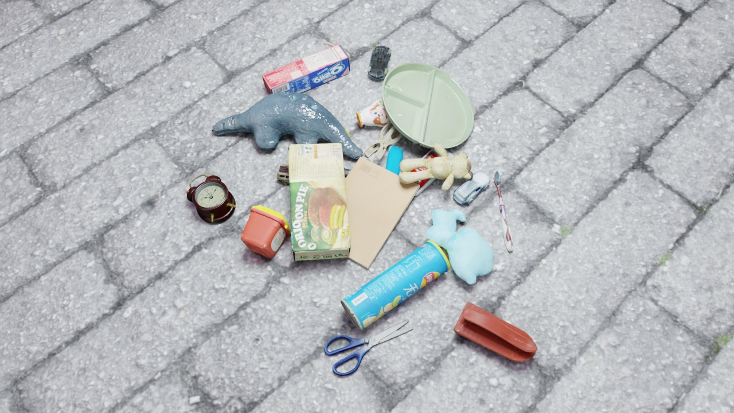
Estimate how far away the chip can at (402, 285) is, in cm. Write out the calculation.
Edge pixels: (349, 316), (445, 250)
Physical span parallel to the image plane: about 22.1 cm
Span in the image = sqrt((445 - 349)^2 + (316 - 250)^2) = 116 px
Focal length: about 530 px
Distance from the camera = focal length * physical span / span in the image = 530 * 22.1 / 116 = 101.0 cm
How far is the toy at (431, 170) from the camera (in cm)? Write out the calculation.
Edge pixels: (399, 165), (471, 176)
Physical span parallel to the image plane: about 15.3 cm
Span in the image = sqrt((471 - 399)^2 + (176 - 165)^2) = 73 px
Distance from the camera = focal length * physical span / span in the image = 530 * 15.3 / 73 = 111.1 cm
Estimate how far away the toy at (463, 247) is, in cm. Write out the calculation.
Edge pixels: (433, 210), (485, 274)
Physical span parallel to the image plane: about 16.5 cm
Span in the image = sqrt((485 - 433)^2 + (274 - 210)^2) = 82 px
Distance from the camera = focal length * physical span / span in the image = 530 * 16.5 / 82 = 106.6 cm
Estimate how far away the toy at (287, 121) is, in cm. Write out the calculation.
Edge pixels: (213, 132), (359, 147)
Physical span parallel to the image plane: about 33.0 cm
Span in the image = sqrt((359 - 213)^2 + (147 - 132)^2) = 147 px
Distance from the camera = focal length * physical span / span in the image = 530 * 33.0 / 147 = 119.0 cm
